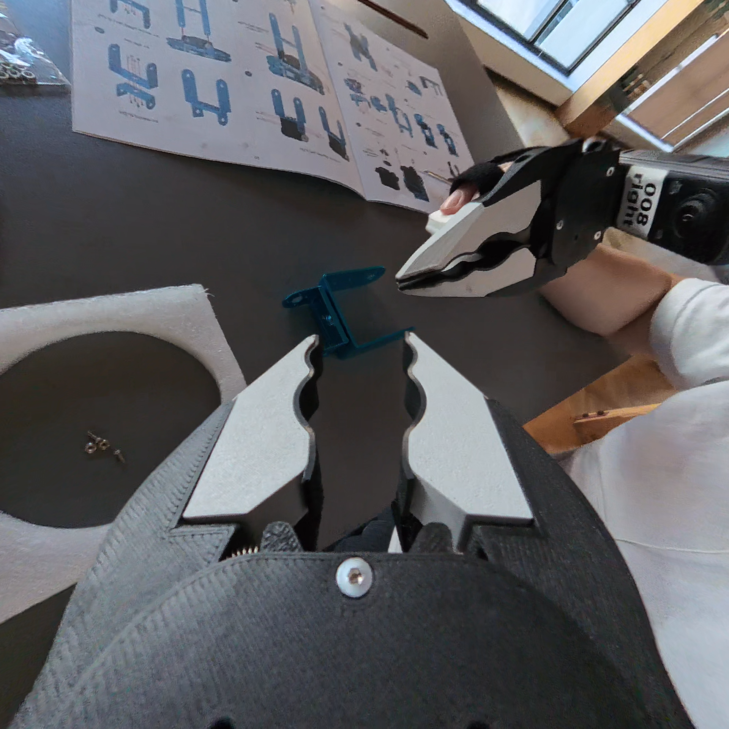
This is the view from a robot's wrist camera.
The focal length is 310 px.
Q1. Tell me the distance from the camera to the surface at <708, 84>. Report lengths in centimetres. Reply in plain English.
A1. I'd say 453.1 centimeters.

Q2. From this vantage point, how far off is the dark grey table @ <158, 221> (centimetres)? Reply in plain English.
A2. Its depth is about 18.8 centimeters.

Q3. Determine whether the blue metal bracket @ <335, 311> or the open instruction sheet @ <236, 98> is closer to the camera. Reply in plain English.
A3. The blue metal bracket is closer to the camera.

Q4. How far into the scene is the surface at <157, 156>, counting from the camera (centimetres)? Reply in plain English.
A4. 20.0 centimeters from the camera.

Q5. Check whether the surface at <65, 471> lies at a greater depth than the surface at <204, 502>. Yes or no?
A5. yes

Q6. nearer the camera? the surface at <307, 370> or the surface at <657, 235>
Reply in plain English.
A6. The surface at <307, 370> is nearer the lens.

